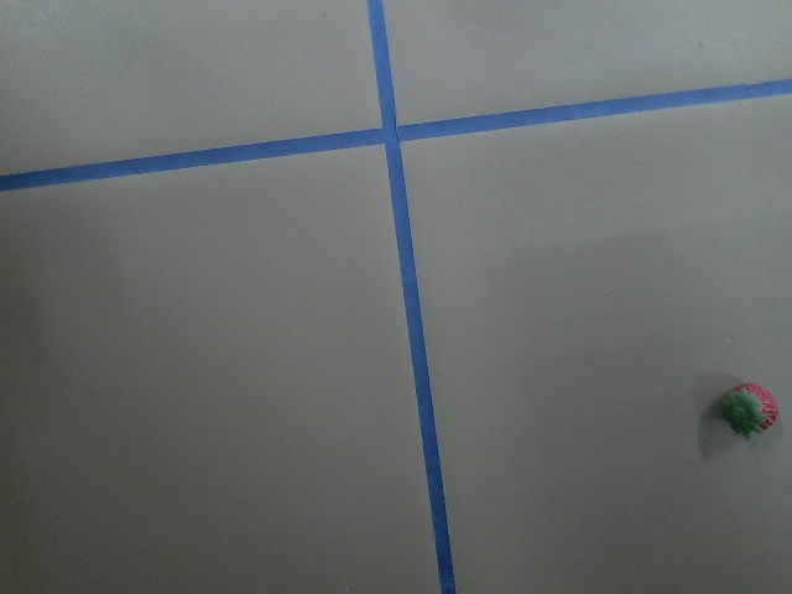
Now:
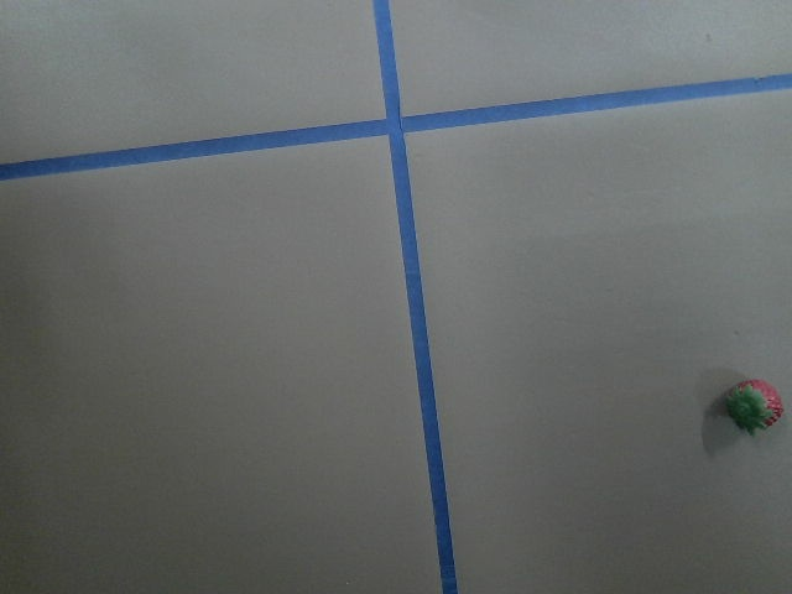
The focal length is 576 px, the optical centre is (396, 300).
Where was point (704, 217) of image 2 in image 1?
[698, 222]
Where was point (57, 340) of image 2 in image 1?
[58, 349]
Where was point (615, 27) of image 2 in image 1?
[608, 36]
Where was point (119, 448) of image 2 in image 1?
[120, 455]
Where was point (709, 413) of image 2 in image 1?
[705, 417]
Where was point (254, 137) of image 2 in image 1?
[251, 147]
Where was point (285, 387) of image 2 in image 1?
[284, 394]
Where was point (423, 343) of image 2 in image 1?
[421, 349]
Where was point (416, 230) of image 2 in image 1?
[412, 238]
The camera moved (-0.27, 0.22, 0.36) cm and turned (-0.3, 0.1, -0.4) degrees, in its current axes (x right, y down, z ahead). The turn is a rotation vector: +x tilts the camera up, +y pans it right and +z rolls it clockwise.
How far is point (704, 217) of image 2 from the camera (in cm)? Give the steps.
Match in image 1: (698, 222)
Lens distortion: small
Without the rotation = (698, 222) rotated by (0.3, -0.1, 0.4) degrees = (697, 221)
Parallax in x = 697 - 704 = -7 px, too small to triangulate
Estimated depth ~ 37.2 cm
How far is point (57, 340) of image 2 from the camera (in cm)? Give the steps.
Match in image 1: (58, 349)
Lens distortion: small
Without the rotation = (58, 349) rotated by (0.3, -0.1, 0.4) degrees = (56, 344)
Parallax in y = 344 - 340 = 4 px, too small to triangulate
Estimated depth ~ 36.9 cm
